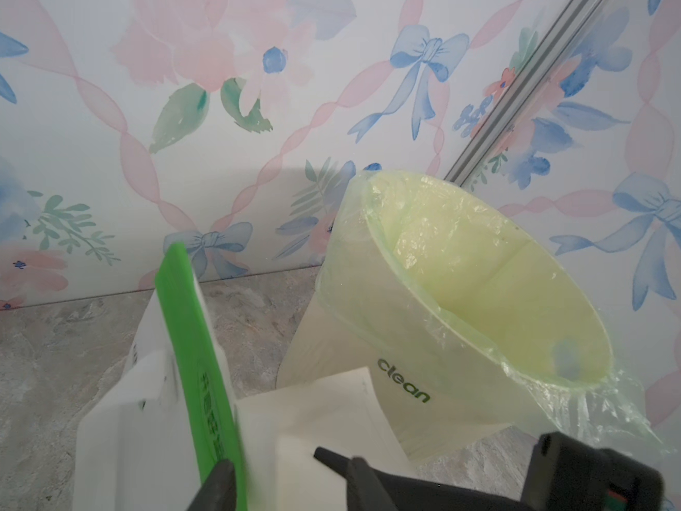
**Question:** Depth reading at the surface at (534, 26)?
1) 49.5 in
2) 100.8 in
3) 24.3 in
4) 11.9 in
**Answer:** 3

**Question:** Who's farther from the camera here, the bin seen at (339, 350) or the surface at (420, 501)?
1) the bin seen at (339, 350)
2) the surface at (420, 501)
**Answer:** 1

**Question:** Distance of the surface at (360, 202) from the lens?
1) 58.2 in
2) 26.8 in
3) 12.3 in
**Answer:** 3

**Question:** Looking at this photo, is the surface at (213, 88) farther from the camera than the surface at (495, 199)?
1) Yes
2) No
**Answer:** 2

**Question:** What's nearer the camera in this picture, the surface at (351, 491) or the surface at (231, 261)?
1) the surface at (351, 491)
2) the surface at (231, 261)
**Answer:** 1

**Question:** Could you work out the distance between the bin seen at (339, 350) and the surface at (231, 261)?
1) 4.1 in
2) 22.2 in
3) 7.2 in
4) 12.6 in
**Answer:** 4

